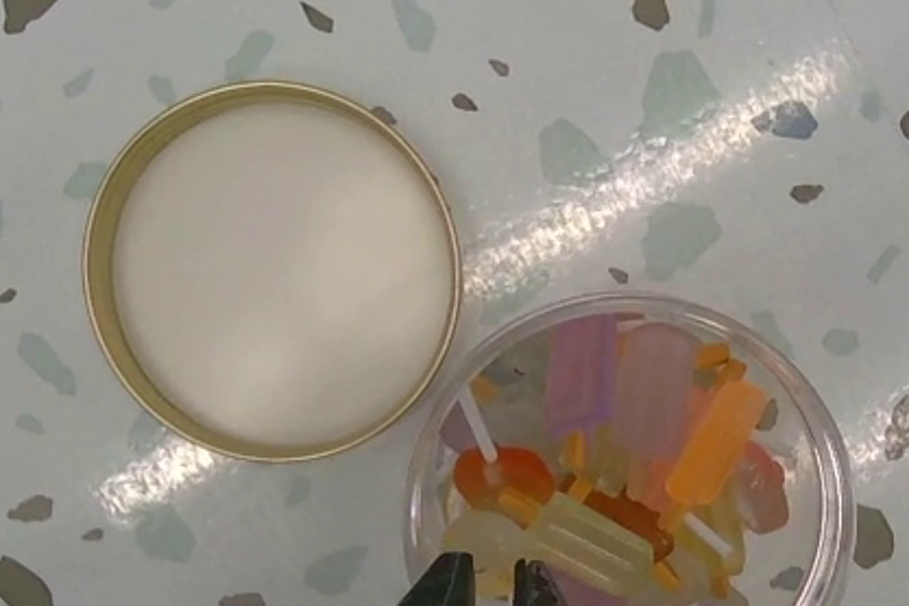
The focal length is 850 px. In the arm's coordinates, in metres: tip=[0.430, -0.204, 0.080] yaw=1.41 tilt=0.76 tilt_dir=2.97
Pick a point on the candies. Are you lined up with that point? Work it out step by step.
Candies: pixel (700, 439)
Where the gripper would land, going straight down: (496, 536)
Offset right in the image ≈ 0.041 m
Offset up in the image ≈ 0.022 m
Image right, in the arm's axes = (cos(yaw), sin(yaw)) = (cos(1.41), sin(1.41)) = (0.160, 0.987)
Image up, in the arm's axes = (-sin(yaw), cos(yaw)) = (-0.987, 0.160)
Move = offset right × image right + offset up × image up = 0.041 × (0.160, 0.987) + 0.022 × (-0.987, 0.160) = (-0.015, 0.044) m
Goal = tip + move = (0.430, -0.204) + (-0.015, 0.044) = (0.415, -0.160) m
Length of the move = √((-0.015)² + 0.044²) = 0.046 m
Lined up (within 0.02 m)? 0.046 ≥ 0.02, so no
